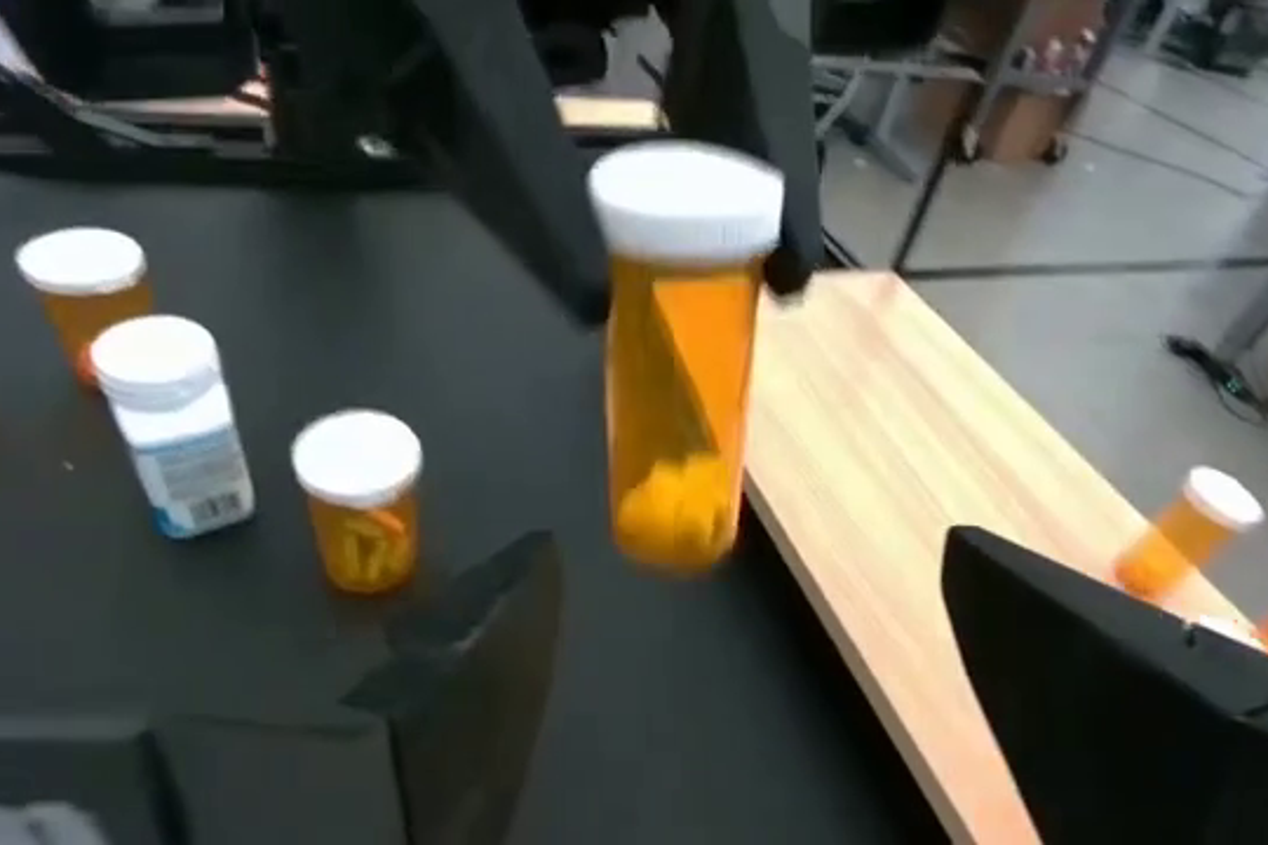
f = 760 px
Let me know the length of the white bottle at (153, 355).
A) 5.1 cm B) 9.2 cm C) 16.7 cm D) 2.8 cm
B) 9.2 cm
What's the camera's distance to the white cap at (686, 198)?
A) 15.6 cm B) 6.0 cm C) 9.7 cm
C) 9.7 cm
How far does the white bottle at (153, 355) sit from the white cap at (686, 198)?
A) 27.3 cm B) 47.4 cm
A) 27.3 cm
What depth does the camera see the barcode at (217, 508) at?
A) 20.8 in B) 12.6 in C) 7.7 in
B) 12.6 in
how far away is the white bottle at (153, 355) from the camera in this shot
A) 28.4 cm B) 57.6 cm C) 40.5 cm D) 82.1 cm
A) 28.4 cm
